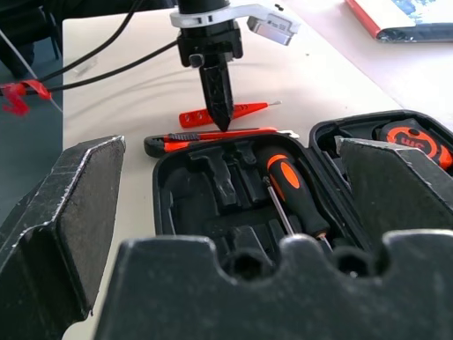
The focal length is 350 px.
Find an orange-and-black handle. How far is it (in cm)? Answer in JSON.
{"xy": [290, 187], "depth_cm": 27.2}
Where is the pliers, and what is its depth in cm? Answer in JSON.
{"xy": [157, 145], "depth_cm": 32.0}
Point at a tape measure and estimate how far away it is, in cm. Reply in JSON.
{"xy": [405, 132], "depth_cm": 31.9}
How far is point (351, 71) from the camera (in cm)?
42.4
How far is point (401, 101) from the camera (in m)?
0.367
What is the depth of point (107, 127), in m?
0.362
